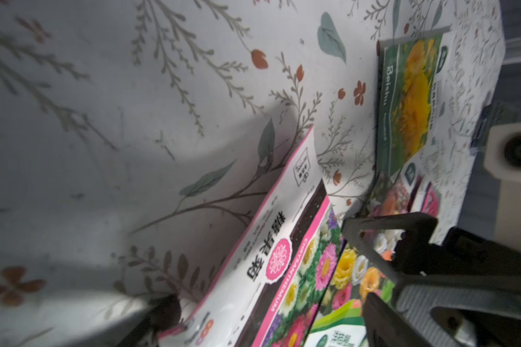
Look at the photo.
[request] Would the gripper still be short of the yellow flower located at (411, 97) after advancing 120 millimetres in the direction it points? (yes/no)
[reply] Yes
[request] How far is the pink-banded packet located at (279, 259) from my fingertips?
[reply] About 2.5 centimetres
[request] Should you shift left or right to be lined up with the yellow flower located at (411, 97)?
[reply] Right
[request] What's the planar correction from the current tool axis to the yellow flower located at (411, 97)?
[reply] 14.5 centimetres to the right; 6.8 centimetres up
